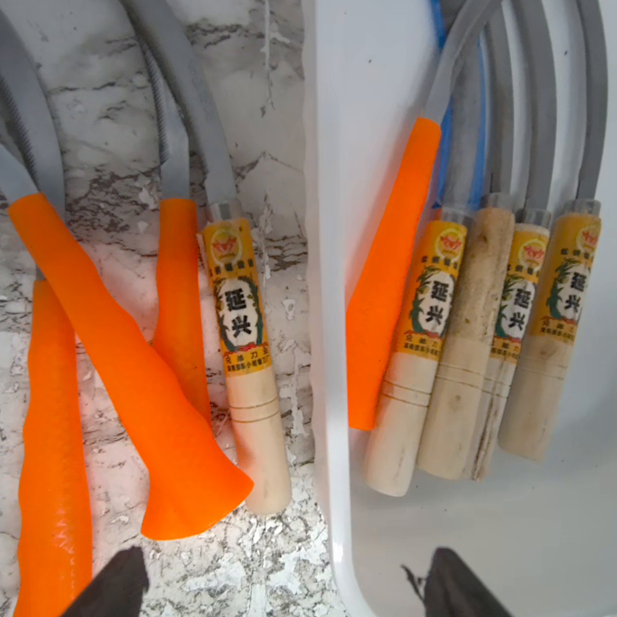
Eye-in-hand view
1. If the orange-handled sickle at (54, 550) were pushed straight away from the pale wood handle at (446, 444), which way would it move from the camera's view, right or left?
Left
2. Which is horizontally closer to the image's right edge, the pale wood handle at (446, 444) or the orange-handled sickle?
The pale wood handle
